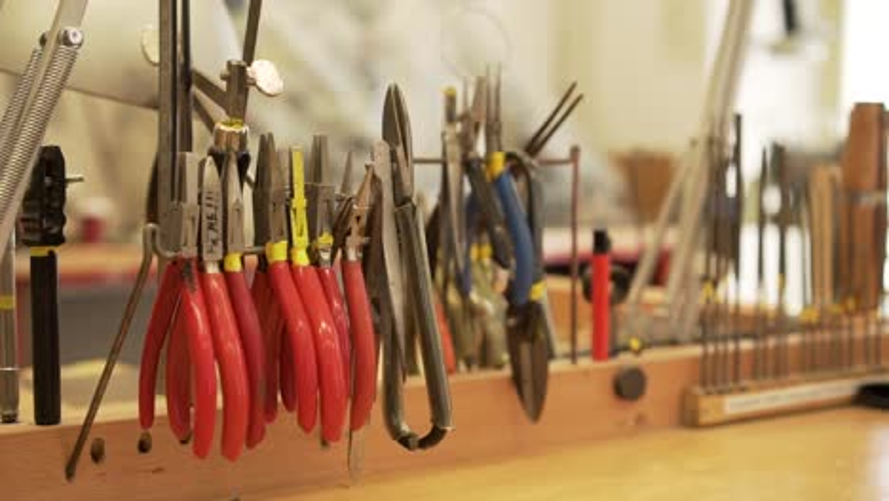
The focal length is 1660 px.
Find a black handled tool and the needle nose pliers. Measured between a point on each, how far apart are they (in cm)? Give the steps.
Black handled tool: at (44, 278), depth ≈ 83.5 cm
Needle nose pliers: at (283, 291), depth ≈ 80.7 cm
Difference across the image ≈ 12.3 cm
Depth difference = 83.5 - 80.7 = 2.8 cm
Total distance = sqrt(difference across the image^2 + depth difference^2) = sqrt(12.3^2 + 2.8^2) = 12.6 cm
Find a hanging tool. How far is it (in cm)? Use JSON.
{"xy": [403, 279], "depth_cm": 83.7}
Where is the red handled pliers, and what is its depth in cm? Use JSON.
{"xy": [185, 325], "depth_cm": 79.1}
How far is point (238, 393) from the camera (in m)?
0.780
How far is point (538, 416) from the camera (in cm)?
99.1
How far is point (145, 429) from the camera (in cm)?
84.7
